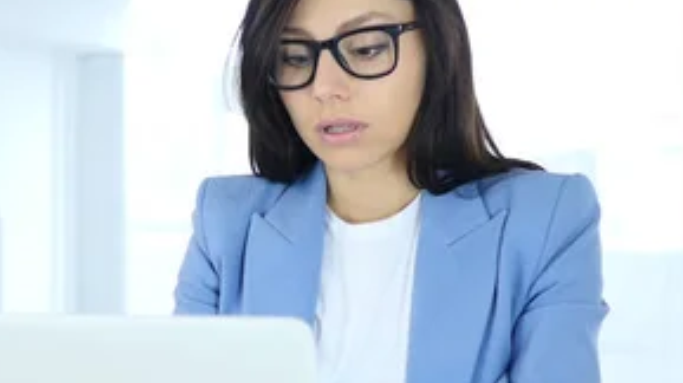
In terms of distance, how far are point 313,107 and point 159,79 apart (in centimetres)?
188

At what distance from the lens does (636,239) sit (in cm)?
392

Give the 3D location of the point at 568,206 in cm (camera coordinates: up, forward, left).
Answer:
(-2, 233, -28)

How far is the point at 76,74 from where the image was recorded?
425cm

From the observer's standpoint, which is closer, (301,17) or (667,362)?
(301,17)

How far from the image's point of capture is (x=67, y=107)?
14.0ft

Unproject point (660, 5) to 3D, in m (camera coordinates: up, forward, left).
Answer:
(0.37, 3.88, -0.64)

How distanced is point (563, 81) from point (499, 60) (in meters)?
0.14

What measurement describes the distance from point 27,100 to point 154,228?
0.42 metres

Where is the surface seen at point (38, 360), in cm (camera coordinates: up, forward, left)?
(-14, 154, 25)

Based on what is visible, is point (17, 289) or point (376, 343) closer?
point (376, 343)

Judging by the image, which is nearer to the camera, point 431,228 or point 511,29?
point 431,228

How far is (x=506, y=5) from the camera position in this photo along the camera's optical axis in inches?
156

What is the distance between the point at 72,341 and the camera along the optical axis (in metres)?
1.52

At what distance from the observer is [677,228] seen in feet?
12.8

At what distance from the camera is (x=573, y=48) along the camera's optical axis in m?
3.91

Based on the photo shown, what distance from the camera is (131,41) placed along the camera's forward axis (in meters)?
4.21

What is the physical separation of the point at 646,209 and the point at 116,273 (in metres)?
1.20

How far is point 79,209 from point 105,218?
7cm

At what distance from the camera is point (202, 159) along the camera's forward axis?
4.15 metres

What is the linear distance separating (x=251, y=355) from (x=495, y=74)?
2.51 meters
